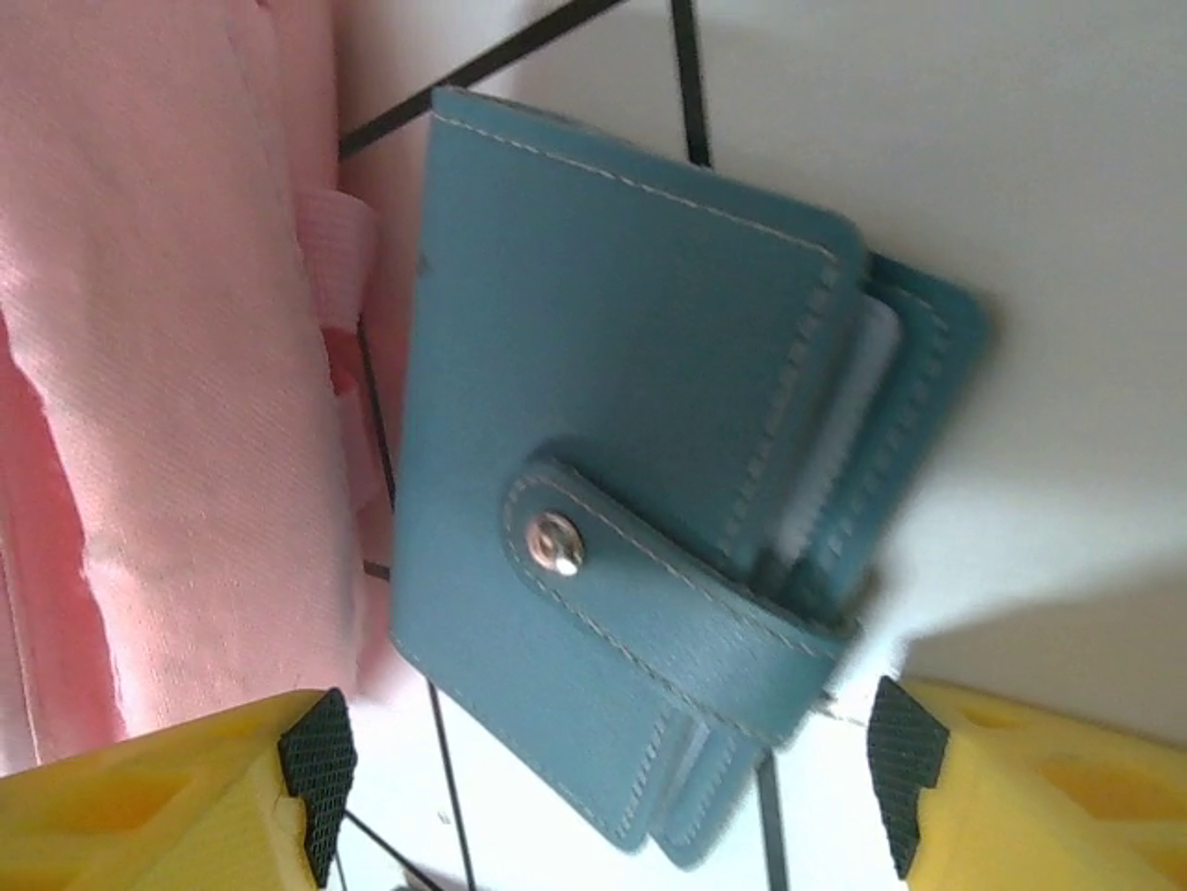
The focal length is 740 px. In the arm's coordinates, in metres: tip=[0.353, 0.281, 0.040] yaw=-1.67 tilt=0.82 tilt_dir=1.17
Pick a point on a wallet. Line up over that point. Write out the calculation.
Wallet: at (677, 398)
Where the gripper would land: (666, 689)
Error right in the picture ≈ 0.004 m
Error up in the picture ≈ 0.042 m
Picture right, in the arm's axes = (cos(yaw), sin(yaw)) = (cos(-1.67), sin(-1.67)) = (-0.099, -0.995)
Picture up, in the arm's axes = (-sin(yaw), cos(yaw)) = (0.995, -0.099)
Move = error right × picture right + error up × picture up = 0.004 × (-0.099, -0.995) + 0.042 × (0.995, -0.099) = (0.041, -0.008) m
Goal = tip + move = (0.353, 0.281) + (0.041, -0.008) = (0.394, 0.273) m
Length of the move = √(0.041² + (-0.008)²) = 0.042 m
Lined up before moving (within 0.02 m)? 0.042 ≥ 0.02, so no
